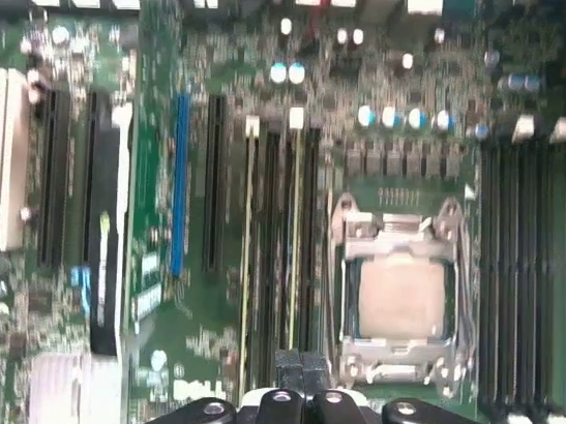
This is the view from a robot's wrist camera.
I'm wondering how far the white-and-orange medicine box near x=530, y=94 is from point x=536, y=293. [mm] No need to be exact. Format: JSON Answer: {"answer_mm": null}
Camera distance of point x=428, y=199? [mm] No need to be exact. Format: JSON Answer: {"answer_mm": 218}
Looking at this photo, what's the depth of the socket near x=398, y=290? [mm] No need to be exact. Format: JSON Answer: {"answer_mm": 208}
